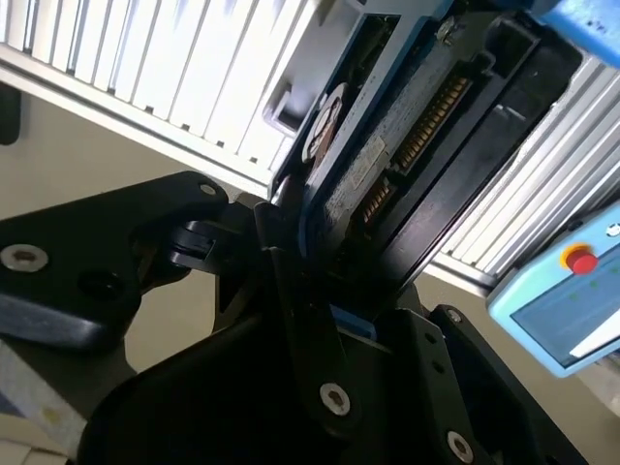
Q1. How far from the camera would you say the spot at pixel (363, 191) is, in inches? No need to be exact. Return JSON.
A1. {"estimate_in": 4}

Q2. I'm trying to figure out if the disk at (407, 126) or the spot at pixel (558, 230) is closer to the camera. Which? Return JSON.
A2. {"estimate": "disk at (407, 126)"}

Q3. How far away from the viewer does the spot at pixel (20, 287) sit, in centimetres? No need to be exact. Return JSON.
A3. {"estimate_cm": 6}

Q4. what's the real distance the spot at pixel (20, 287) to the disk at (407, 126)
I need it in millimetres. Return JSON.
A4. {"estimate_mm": 91}

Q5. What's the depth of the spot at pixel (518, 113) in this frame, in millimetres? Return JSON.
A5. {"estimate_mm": 87}

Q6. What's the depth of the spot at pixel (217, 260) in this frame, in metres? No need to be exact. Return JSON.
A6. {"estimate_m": 0.11}

